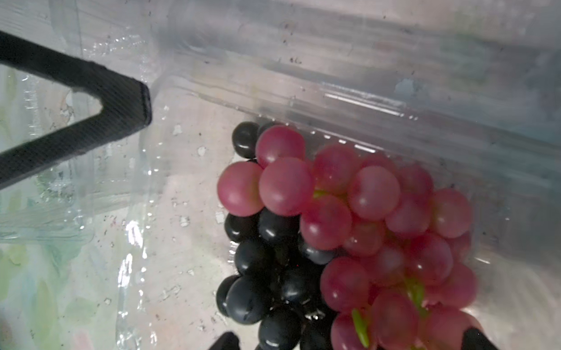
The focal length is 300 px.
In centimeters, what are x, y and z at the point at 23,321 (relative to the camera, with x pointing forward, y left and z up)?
(33.1, 22.8, -12.4)

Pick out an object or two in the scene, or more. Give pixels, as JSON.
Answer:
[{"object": "clear open container", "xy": [131, 264]}]

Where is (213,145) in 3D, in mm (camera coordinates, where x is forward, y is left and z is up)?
(198, 39, 17)

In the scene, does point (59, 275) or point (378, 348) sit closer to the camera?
point (378, 348)

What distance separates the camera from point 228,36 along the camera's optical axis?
0.605 feet

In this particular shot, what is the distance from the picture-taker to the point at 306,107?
163 millimetres

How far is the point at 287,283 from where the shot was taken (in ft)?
0.423

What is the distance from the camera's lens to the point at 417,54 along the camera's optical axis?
0.430 ft

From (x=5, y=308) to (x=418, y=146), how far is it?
402mm

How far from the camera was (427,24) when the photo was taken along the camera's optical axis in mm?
127

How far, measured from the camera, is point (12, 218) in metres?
0.320

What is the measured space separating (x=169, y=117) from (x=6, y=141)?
18.5 centimetres

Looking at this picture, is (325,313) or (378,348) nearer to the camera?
(378,348)

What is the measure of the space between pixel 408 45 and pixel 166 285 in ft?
0.695

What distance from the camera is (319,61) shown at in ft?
0.514

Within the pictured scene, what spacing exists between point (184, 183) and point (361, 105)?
0.413ft

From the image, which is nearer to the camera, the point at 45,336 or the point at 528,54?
the point at 528,54

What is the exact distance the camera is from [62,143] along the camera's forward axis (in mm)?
123
